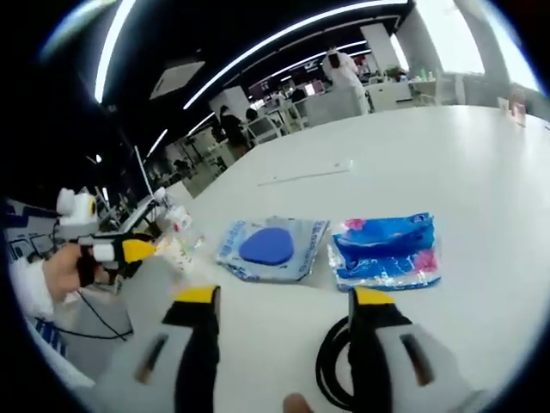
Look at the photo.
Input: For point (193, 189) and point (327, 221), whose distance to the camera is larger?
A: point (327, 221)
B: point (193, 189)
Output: B
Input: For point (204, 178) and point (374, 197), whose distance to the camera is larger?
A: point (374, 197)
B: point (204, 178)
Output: B
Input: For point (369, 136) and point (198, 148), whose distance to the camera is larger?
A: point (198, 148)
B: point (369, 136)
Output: A
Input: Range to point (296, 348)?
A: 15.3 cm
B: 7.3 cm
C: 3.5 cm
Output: A
